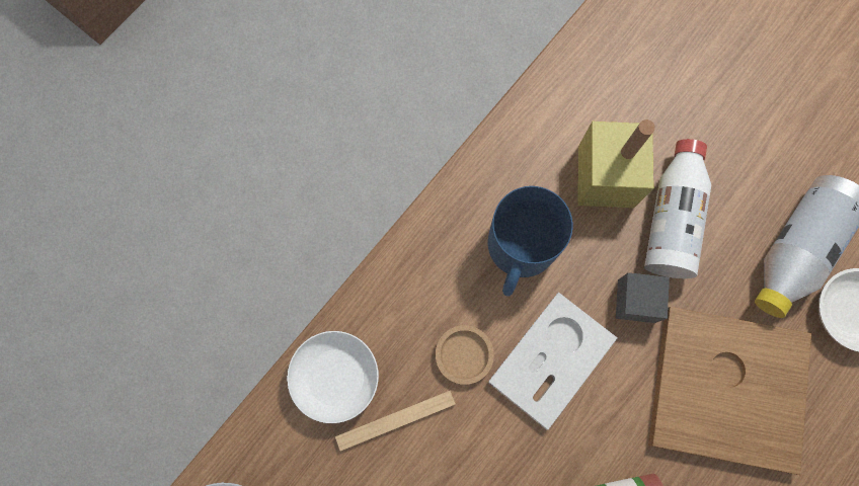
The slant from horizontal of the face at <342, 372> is 0°.
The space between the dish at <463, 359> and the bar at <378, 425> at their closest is 0.9 cm.
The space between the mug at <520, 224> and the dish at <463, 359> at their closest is 4.3 cm.
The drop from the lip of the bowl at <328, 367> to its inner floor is 2.2 cm.
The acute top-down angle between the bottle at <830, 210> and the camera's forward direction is 37°.
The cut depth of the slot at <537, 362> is 0.4 cm.
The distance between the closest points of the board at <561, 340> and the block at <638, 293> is 1.7 cm.
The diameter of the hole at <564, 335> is 3.6 cm.
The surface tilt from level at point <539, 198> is 89°.
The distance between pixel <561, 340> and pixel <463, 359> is 9.8 cm.
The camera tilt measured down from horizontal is 77°.
